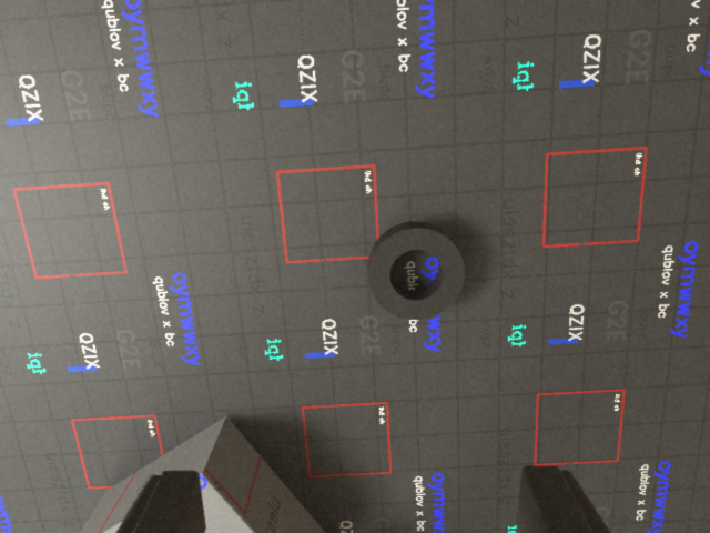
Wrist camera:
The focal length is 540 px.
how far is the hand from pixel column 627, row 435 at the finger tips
33.1 centimetres.
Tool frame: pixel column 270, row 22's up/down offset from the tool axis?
11.3 centimetres up.
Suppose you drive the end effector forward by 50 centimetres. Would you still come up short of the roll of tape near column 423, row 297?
No.
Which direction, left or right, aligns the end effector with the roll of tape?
Right.
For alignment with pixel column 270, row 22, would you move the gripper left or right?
Left.
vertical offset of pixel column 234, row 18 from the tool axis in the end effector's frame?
11.5 centimetres up.
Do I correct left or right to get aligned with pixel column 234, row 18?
Left.
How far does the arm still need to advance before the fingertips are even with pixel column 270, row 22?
23.6 centimetres.
